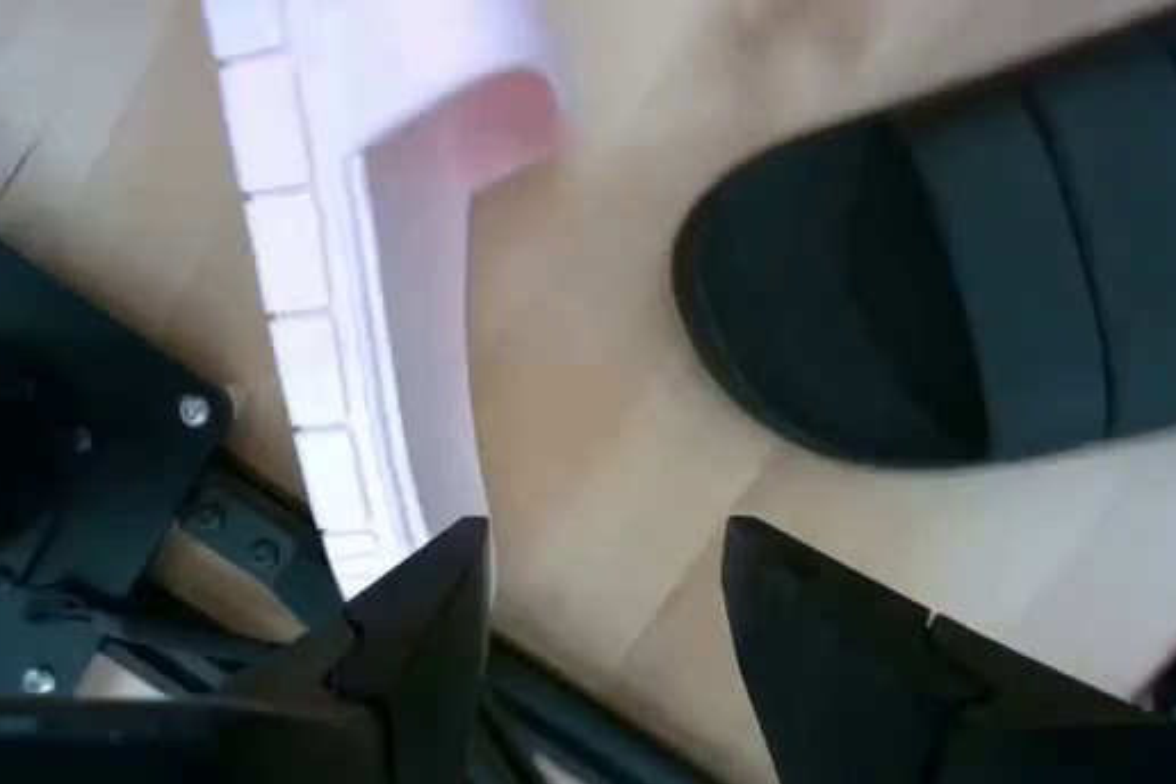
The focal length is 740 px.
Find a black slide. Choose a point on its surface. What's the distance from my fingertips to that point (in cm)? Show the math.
Where the fingertips would meet: pixel (585, 546), depth ≈ 11.0 cm
Black slide: pixel (958, 265), depth ≈ 17.0 cm
Ahead = object depth - fingertip depth = 17.0 - 11.0 = 6.0 cm
Right of the fingertips ≈ 9.3 cm
Down from the fingertips ≈ -5.5 cm
Total distance = sqrt(ahead^2 + right^2 + down^2) = sqrt(6.0^2 + 9.3^2 + (-5.5)^2) = 12.4 cm
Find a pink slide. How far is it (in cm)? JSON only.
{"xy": [390, 94], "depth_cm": 13.6}
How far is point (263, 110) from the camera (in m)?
0.141
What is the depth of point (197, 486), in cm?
22.6
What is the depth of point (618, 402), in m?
0.236
